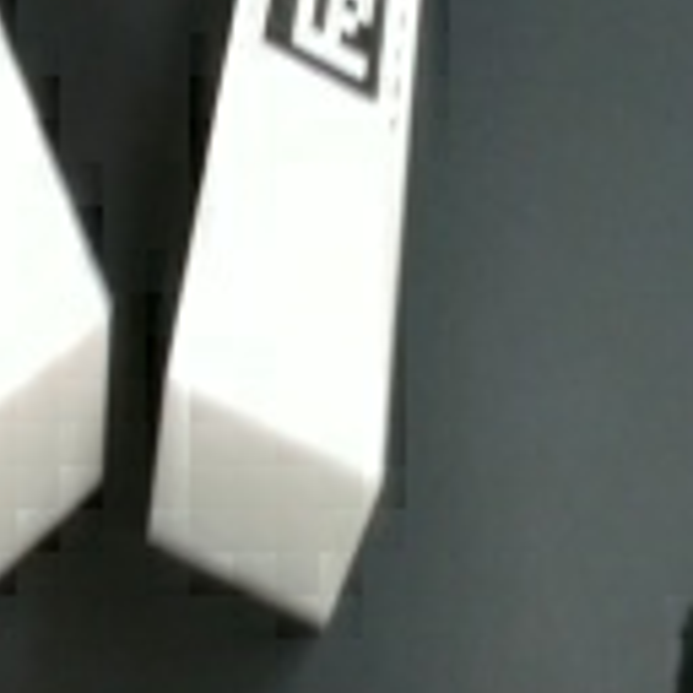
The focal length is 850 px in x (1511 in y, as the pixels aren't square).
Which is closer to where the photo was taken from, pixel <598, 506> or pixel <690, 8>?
pixel <598, 506>
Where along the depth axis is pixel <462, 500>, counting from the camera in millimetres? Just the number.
154
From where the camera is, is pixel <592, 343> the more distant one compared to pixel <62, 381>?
Yes.
